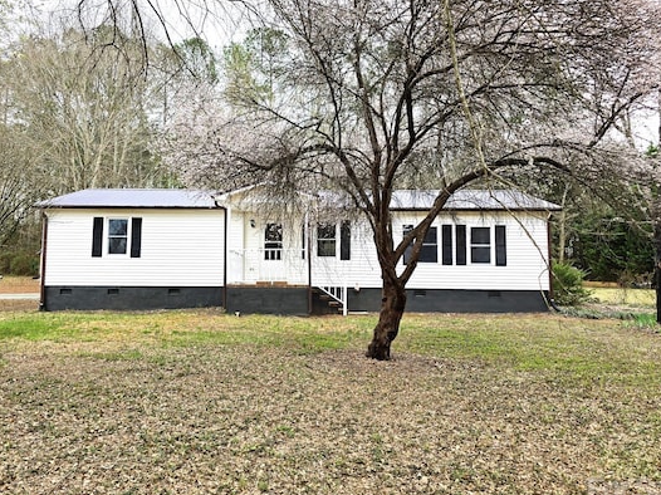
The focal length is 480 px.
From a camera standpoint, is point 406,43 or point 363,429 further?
point 406,43

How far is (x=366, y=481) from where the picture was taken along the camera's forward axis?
320cm

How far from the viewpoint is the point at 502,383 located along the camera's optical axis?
5914 mm

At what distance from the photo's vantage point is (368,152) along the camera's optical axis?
300 inches

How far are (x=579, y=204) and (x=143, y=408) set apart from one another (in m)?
5.87

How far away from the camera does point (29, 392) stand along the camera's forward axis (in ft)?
16.2

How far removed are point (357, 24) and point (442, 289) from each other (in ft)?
31.4

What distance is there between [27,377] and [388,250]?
485cm

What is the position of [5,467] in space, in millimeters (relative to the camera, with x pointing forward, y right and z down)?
(3219, -2245, 1524)

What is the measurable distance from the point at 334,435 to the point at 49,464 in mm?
2153

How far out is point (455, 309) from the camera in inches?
549

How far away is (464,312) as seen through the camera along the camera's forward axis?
13931 millimetres

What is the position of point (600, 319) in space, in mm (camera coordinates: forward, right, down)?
(12553, 6965, 1870)

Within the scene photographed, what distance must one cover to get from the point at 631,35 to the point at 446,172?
2.89 metres

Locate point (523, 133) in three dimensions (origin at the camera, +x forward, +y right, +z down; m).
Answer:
(5.74, 2.29, -1.35)

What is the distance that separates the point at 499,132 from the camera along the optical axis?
5.62 meters

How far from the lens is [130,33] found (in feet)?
12.2

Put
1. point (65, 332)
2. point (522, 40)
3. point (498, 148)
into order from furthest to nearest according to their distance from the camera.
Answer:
1. point (65, 332)
2. point (498, 148)
3. point (522, 40)

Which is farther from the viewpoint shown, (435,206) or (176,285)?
(176,285)

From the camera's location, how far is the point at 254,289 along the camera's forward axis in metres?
12.5

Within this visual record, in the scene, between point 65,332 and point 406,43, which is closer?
point 406,43

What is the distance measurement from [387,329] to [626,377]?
3.15 m

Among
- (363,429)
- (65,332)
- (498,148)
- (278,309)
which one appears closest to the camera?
(363,429)
